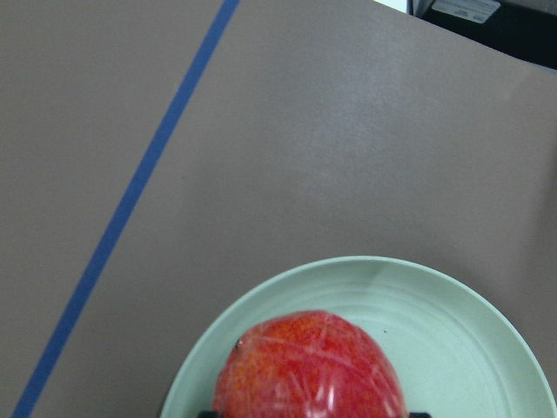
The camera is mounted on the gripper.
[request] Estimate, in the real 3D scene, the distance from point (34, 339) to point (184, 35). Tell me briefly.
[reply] Somewhere around 21.6 cm.
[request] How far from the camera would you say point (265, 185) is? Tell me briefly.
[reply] That's 26.2 cm.
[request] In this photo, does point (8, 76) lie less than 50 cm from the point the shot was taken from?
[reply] yes
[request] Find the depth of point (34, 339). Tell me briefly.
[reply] Its depth is about 24.2 cm.
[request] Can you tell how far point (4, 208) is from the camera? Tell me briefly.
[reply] Somewhere near 25.1 cm.
